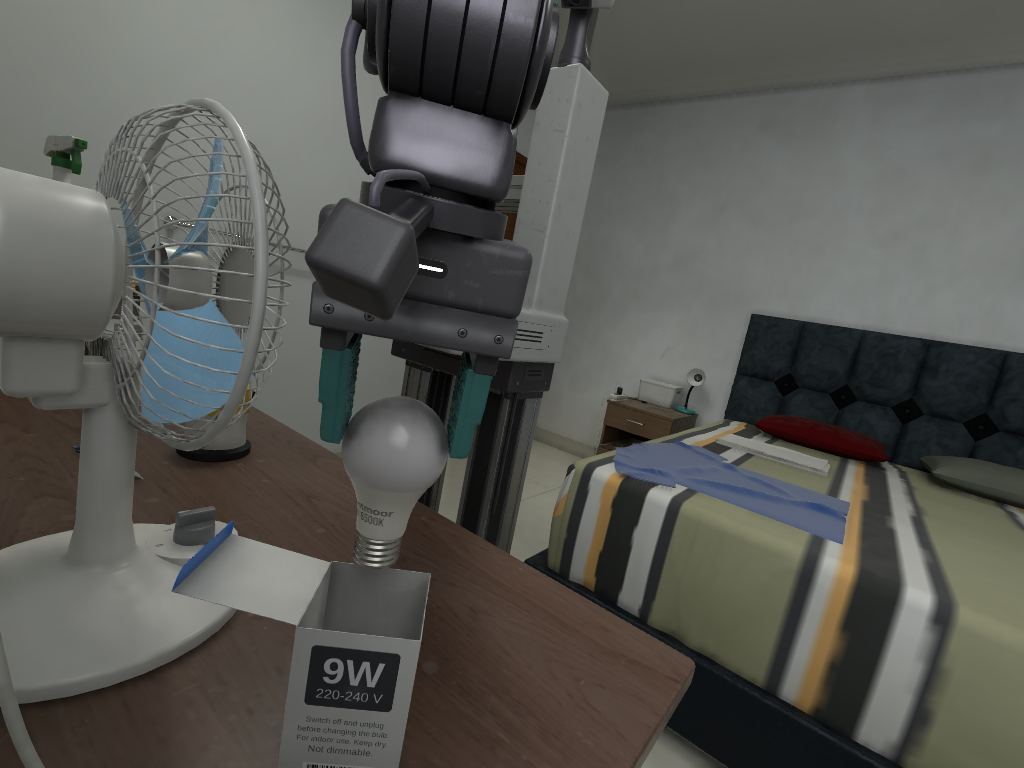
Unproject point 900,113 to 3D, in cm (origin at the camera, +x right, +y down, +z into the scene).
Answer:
(213.7, -148.8, 264.4)

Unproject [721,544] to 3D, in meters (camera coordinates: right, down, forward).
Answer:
(0.524, 0.402, 1.203)

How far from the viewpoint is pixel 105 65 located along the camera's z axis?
1544 mm

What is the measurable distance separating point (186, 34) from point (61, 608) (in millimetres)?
2098

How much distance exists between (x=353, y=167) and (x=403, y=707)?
2.451 m

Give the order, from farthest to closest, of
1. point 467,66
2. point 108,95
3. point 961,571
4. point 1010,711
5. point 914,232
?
point 914,232, point 108,95, point 961,571, point 1010,711, point 467,66

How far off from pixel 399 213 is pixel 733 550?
126.2 cm

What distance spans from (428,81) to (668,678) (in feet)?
1.576

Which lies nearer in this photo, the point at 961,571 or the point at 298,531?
the point at 298,531

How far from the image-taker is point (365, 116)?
2.269 meters

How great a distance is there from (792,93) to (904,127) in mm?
653

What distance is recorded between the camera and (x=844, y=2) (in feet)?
7.222

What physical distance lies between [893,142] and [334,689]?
3593 mm

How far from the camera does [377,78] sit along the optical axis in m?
2.270

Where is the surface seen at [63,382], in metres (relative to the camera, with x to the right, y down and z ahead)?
(-0.302, -0.001, 0.324)

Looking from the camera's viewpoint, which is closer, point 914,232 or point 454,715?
point 454,715

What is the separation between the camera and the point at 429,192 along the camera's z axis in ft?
0.669

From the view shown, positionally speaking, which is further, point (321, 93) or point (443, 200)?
point (321, 93)

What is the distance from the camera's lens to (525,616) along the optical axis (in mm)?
474

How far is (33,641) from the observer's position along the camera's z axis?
1.028 ft

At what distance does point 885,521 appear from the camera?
4.799 ft

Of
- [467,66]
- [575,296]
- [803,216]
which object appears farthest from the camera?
[575,296]

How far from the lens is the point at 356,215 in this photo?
0.135m
